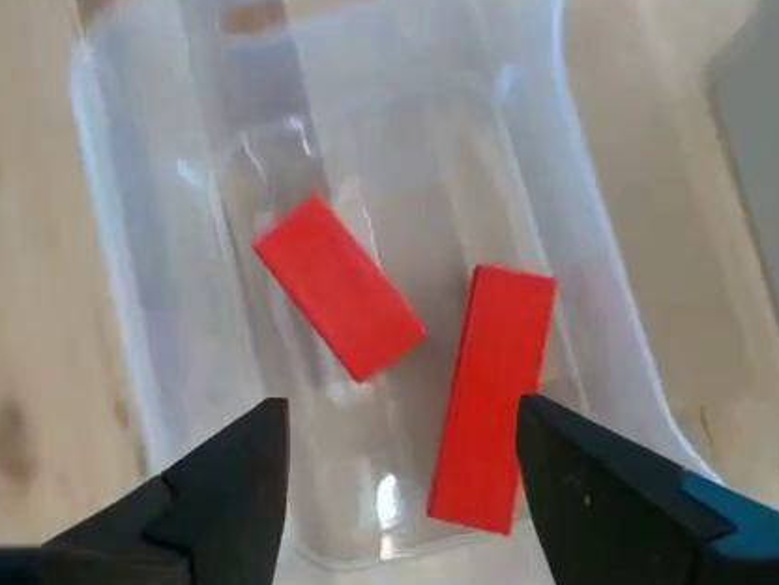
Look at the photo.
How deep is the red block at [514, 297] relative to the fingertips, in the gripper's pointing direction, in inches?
Roughly 4.1 inches.
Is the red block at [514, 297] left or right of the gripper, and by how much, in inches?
Right 1.8 inches.
